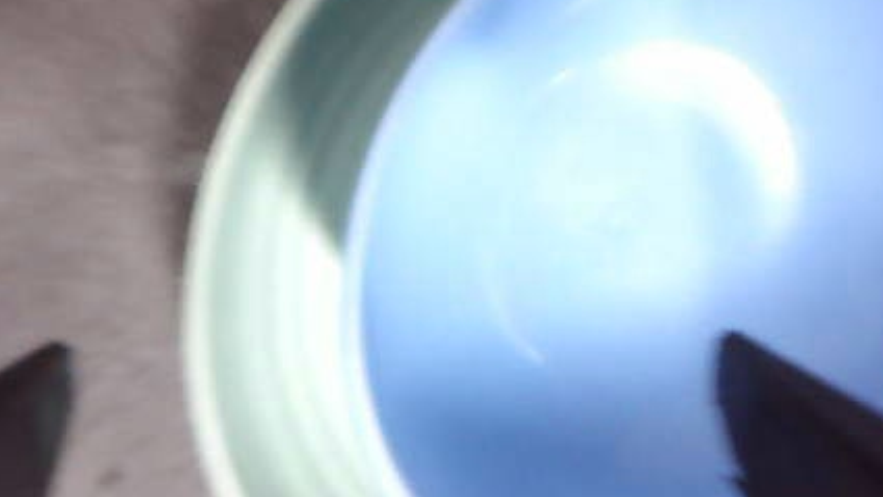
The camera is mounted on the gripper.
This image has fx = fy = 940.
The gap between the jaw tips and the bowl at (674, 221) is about 10.3 cm.
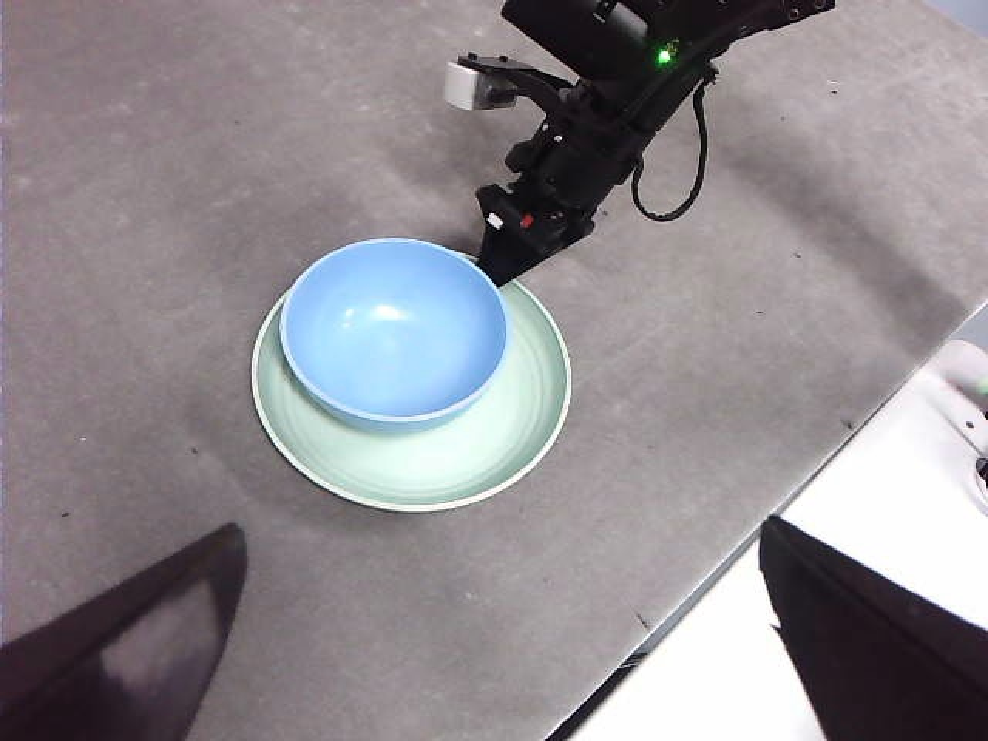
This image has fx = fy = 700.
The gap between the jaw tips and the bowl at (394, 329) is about 37.3 cm.
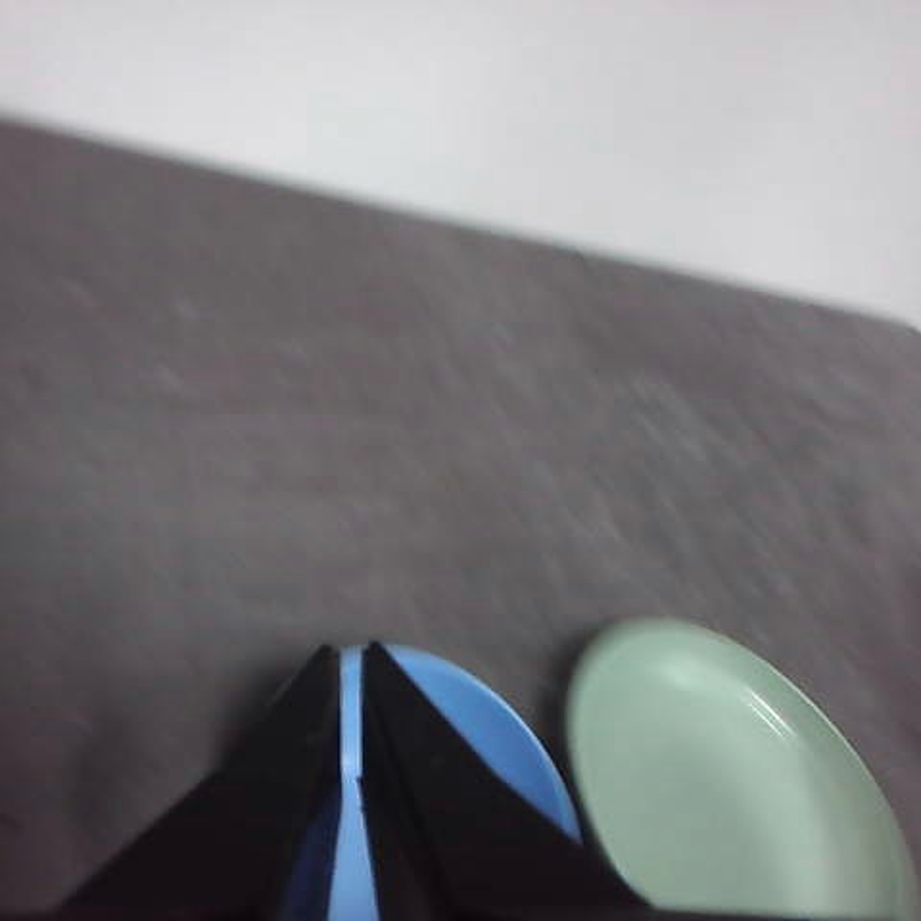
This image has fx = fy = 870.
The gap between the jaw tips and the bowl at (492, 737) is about 28.3 cm.
